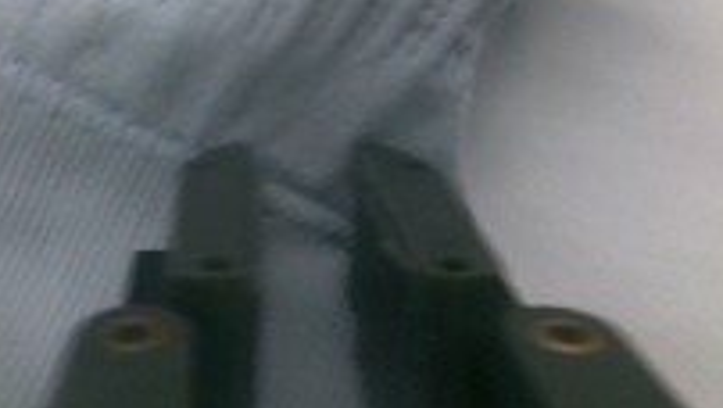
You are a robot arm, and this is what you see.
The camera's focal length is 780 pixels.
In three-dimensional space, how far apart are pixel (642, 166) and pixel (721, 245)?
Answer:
about 1.8 cm
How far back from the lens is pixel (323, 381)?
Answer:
about 9.3 cm
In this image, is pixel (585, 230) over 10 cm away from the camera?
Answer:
yes
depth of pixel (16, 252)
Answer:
about 9.3 cm
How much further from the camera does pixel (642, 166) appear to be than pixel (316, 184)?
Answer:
about 4.4 cm
